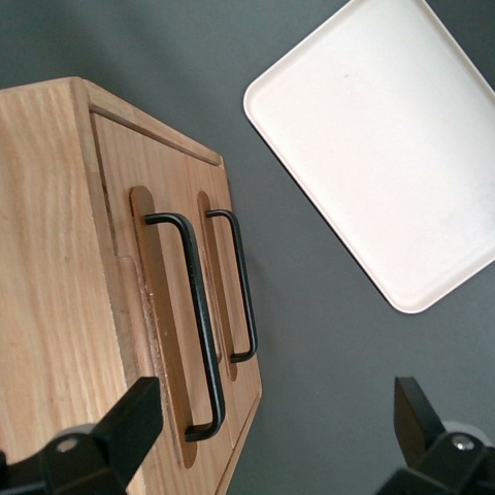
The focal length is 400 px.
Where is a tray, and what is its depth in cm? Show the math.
Location: (376, 112)
Edges: (314, 31), (489, 262)
Size in the image = sqrt((489 - 314)**2 + (262 - 31)**2) = 290 px
Actual size ~ 38.4 cm
Distance = focal length * actual size / size in the image = 400 * 38.4 / 290 = 53.0 cm
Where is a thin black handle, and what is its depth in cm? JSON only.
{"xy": [197, 432], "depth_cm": 28.7}
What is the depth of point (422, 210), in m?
0.530
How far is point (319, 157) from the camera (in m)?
0.535
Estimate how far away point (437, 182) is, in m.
0.525
